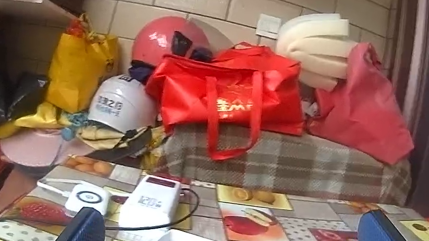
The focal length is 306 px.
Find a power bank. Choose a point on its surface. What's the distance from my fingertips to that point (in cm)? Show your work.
Where the fingertips would meet: pixel (230, 208), depth ≈ 13.1 cm
Power bank: pixel (151, 202), depth ≈ 41.4 cm
Ahead = object depth - fingertip depth = 41.4 - 13.1 = 28.3 cm
Right of the fingertips ≈ -11.2 cm
Down from the fingertips ≈ 6.8 cm
Total distance = sqrt(ahead^2 + right^2 + down^2) = sqrt(28.3^2 + (-11.2)^2 + 6.8^2) = 31.2 cm
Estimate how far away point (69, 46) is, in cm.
73.6
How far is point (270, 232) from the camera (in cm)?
48.8
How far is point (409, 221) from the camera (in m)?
0.628
